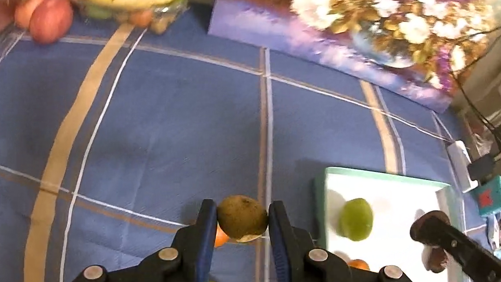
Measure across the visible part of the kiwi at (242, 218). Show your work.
True size ≈ 2.4 cm
Opposite edges: (241, 194), (244, 242)
Apparent size = sqrt((244 - 241)^2 + (242 - 194)^2) = 48 px
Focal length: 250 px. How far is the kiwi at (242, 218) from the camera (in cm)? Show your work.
Depth = focal length * true size / apparent size = 250 * 2.4 / 48 = 12.5 cm
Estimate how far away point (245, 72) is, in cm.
34.8
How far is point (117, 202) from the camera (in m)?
0.218
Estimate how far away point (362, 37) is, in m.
0.369
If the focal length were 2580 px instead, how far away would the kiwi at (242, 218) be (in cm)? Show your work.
Depth = focal length * true size / apparent size = 2580 * 2.4 / 48 = 129.0 cm
